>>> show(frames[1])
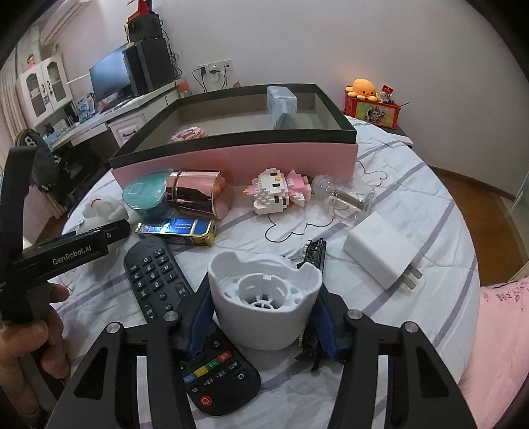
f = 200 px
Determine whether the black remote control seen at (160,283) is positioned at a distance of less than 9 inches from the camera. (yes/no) yes
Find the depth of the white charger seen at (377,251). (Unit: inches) 4.9
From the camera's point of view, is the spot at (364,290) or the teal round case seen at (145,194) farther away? teal round case seen at (145,194)
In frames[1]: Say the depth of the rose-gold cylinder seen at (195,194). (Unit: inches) 6.6
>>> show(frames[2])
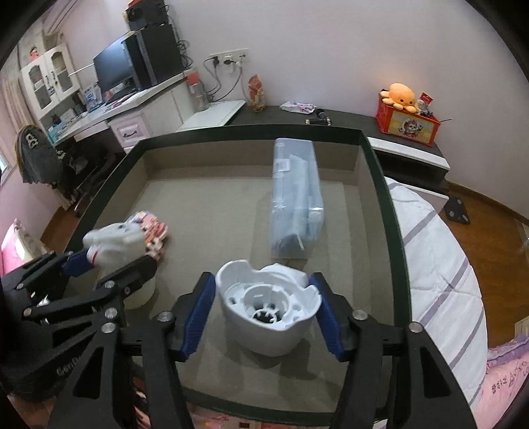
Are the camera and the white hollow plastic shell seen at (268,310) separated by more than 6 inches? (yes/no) no
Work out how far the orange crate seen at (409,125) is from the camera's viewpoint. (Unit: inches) 28.6
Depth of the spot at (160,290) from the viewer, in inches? 6.3
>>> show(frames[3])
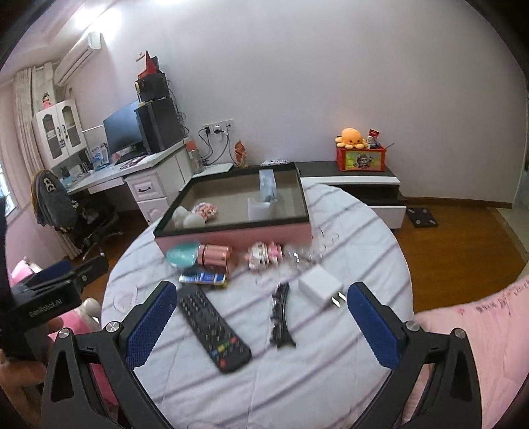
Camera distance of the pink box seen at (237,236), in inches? 13.0
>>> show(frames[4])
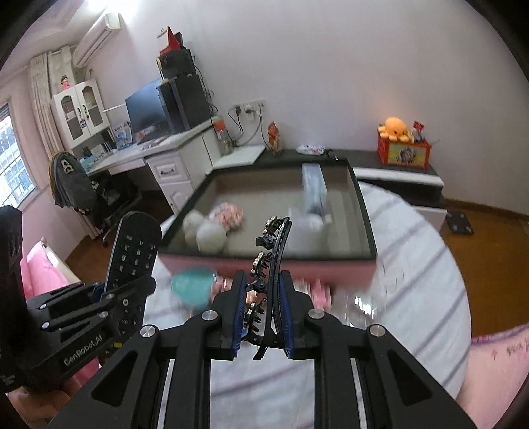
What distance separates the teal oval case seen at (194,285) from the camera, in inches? 9.3
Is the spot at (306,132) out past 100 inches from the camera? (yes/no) no
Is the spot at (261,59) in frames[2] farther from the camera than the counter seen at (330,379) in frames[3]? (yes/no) yes
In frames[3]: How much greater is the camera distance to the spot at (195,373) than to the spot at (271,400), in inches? 1.3
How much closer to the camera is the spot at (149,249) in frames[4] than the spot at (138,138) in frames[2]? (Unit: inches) 27.9
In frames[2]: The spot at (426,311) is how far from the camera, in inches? 4.6
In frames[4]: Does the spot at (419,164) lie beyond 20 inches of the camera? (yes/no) yes
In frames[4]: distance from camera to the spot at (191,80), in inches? 40.9
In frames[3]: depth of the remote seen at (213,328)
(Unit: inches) 9.0
